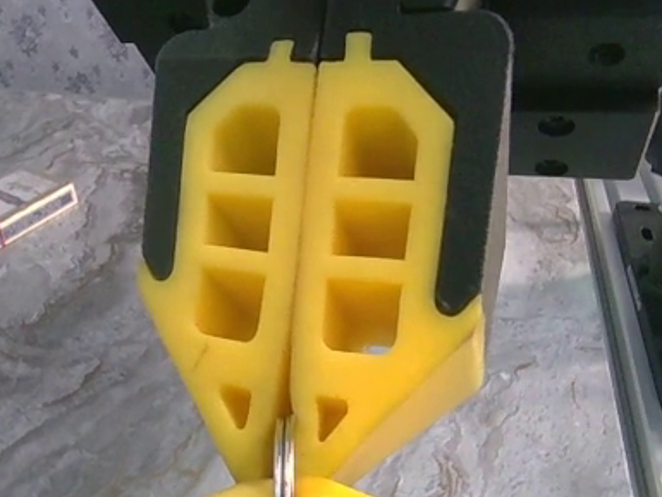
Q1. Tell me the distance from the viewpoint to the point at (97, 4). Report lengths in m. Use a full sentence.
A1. The estimated depth of the point at (97, 4) from the camera is 0.122m.

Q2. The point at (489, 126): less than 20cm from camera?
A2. Yes

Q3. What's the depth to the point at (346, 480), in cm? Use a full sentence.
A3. Relative to the camera, the point at (346, 480) sits at a depth of 9.6cm.

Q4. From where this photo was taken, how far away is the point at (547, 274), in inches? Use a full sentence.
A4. The estimated depth of the point at (547, 274) from the camera is 17.3in.

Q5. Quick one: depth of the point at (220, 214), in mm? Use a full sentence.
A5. From where the picture was taken, the point at (220, 214) is about 103mm away.

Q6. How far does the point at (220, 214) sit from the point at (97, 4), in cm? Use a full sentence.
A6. The point at (220, 214) lies at a distance from the point at (97, 4) of about 5.2cm.

